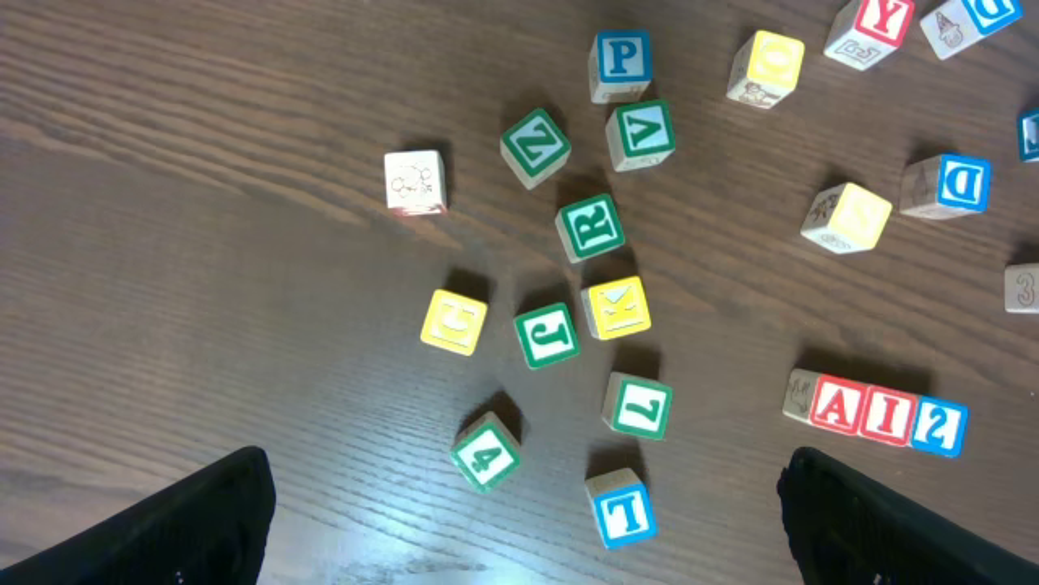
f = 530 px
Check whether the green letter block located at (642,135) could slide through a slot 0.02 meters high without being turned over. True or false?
False.
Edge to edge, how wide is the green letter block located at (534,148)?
About 0.033 meters.
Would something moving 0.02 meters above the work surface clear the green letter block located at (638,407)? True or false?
False.
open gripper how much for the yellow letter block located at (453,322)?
About 0.029 meters.
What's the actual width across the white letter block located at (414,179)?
About 0.031 meters.
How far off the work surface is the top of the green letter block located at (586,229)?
About 0.030 meters.
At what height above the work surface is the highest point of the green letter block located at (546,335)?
About 0.030 meters.
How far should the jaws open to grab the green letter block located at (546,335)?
About 0.029 meters.
